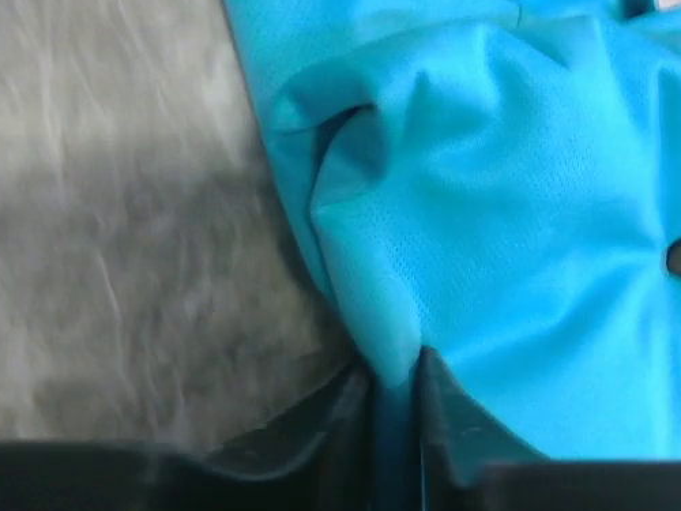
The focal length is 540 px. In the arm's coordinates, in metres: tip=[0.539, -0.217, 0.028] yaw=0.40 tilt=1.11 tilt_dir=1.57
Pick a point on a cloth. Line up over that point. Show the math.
Cloth: at (493, 157)
Going straight down, the gripper lands at: (381, 356)
Gap right in the image ≈ 0.019 m
Gap up in the image ≈ 0.056 m
Image right, in the arm's axes = (cos(yaw), sin(yaw)) = (cos(0.40), sin(0.40)) = (0.921, 0.389)
Image up, in the arm's axes = (-sin(yaw), cos(yaw)) = (-0.389, 0.921)
Move = gap right × image right + gap up × image up = 0.019 × (0.921, 0.389) + 0.056 × (-0.389, 0.921) = (-0.004, 0.059) m
Target = tip + move = (0.539, -0.217) + (-0.004, 0.059) = (0.535, -0.158) m
Length of the move = √((-0.004)² + 0.059²) = 0.059 m
Lined up before the move (within 0.02 m)? 0.059 ≥ 0.02, so no
